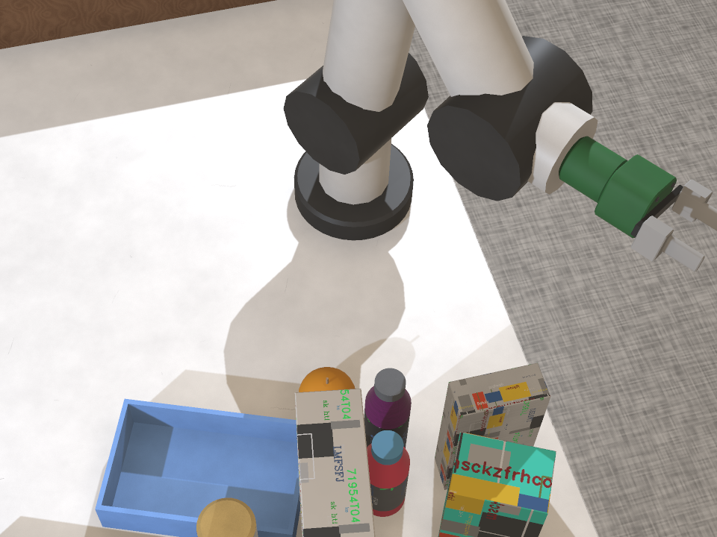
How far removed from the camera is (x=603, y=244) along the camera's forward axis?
2114mm

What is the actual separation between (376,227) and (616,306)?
2.679 feet

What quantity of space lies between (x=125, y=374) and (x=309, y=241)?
265mm

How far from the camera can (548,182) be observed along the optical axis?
1071 millimetres

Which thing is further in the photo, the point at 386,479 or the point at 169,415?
the point at 169,415

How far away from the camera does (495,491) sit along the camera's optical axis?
1.018m

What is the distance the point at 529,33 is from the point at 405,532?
1.469 metres

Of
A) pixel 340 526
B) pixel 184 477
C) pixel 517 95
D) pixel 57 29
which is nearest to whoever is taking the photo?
pixel 340 526

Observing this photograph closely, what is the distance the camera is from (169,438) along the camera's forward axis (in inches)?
48.20

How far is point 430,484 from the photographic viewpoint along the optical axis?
1.206 meters

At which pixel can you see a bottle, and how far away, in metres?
(388, 473), 1.108 metres

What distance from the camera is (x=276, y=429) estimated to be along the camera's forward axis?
1.204 m

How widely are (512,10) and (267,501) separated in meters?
1.530

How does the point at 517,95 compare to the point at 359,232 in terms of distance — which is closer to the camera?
the point at 517,95

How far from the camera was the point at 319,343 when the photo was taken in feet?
4.251

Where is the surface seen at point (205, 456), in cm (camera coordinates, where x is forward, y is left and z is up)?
(121.4, 15.9, -19.6)

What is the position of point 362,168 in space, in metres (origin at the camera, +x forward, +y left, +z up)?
(1.306, -0.005, 0.111)

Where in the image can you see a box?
[492,411]

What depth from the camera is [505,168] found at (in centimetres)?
106.2
